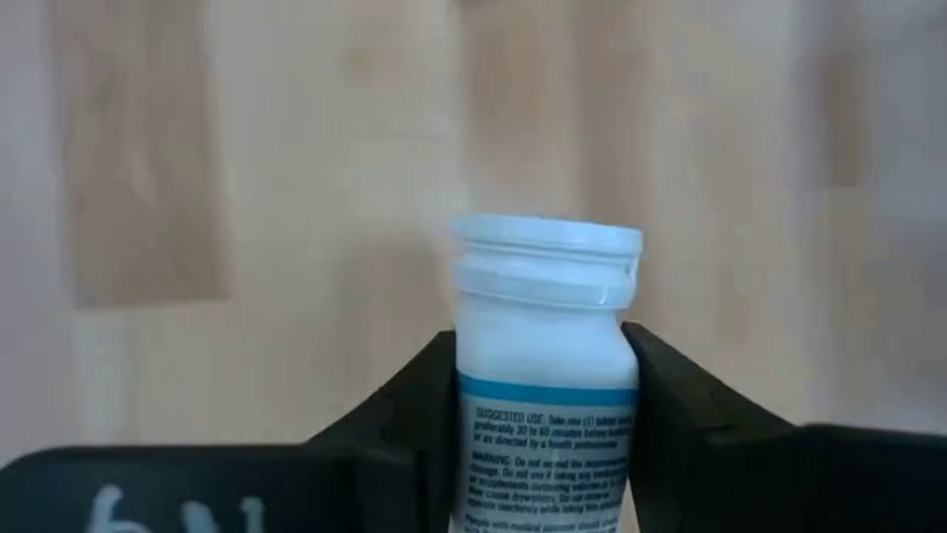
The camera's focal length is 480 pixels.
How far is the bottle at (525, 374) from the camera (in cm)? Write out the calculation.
Real size: about 3.1 cm
Edge pixels: (457, 373), (636, 378)
Size in pixels = sqrt((636 - 457)^2 + (378 - 373)^2) = 179 px
Depth = focal length * real size / size in pixels = 480 * 3.1 / 179 = 8.3 cm
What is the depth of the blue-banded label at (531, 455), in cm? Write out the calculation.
Real size: about 2.9 cm
Edge pixels: (461, 453), (627, 458)
Size in pixels = sqrt((627 - 461)^2 + (458 - 453)^2) = 166 px
Depth = focal length * real size / size in pixels = 480 * 2.9 / 166 = 8.4 cm
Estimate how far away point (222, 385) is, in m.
0.156
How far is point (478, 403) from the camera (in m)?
0.084
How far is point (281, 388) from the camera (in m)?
0.160
